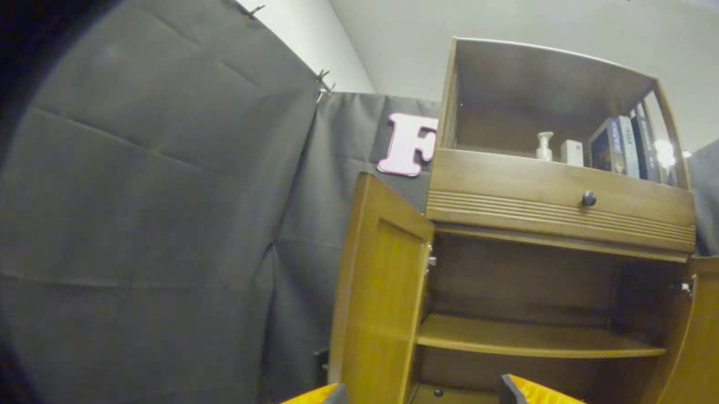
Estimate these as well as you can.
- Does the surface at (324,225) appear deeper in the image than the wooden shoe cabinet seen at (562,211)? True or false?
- True
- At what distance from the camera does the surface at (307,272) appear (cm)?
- 106 cm
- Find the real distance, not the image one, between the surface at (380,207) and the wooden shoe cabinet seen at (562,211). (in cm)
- 36 cm
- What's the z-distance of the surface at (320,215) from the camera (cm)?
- 113 cm
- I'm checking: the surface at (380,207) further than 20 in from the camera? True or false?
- False
